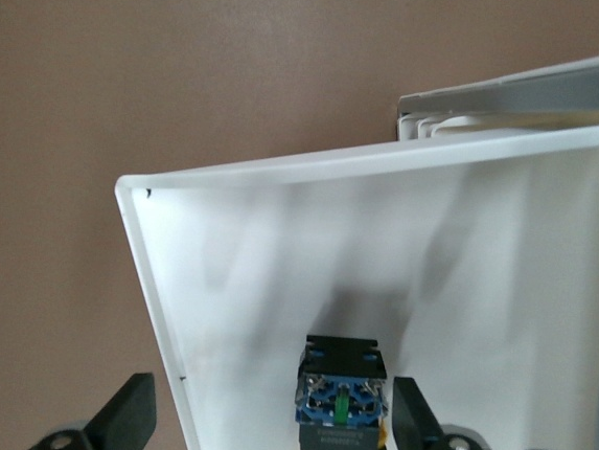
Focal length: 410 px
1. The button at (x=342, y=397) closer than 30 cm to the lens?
yes
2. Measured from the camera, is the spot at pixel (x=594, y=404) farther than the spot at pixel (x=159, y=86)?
no
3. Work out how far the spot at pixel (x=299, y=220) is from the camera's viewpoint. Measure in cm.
16.2
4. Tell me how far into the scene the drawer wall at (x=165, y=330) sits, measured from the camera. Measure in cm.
19.1
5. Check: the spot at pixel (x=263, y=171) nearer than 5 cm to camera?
no
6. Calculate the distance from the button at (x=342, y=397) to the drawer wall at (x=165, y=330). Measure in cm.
8.9
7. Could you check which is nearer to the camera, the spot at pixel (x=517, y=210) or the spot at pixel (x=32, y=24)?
spot at pixel (x=517, y=210)
